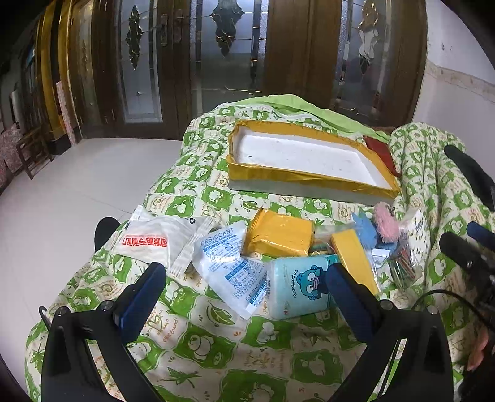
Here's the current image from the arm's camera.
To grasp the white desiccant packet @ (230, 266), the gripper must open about 5.5 centimetres.
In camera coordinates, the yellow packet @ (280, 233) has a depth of 20.1 centimetres.
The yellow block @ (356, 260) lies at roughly 16.8 centimetres from the camera.
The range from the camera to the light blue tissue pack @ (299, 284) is 15.0 centimetres.
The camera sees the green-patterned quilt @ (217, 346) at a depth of 12.7 centimetres.
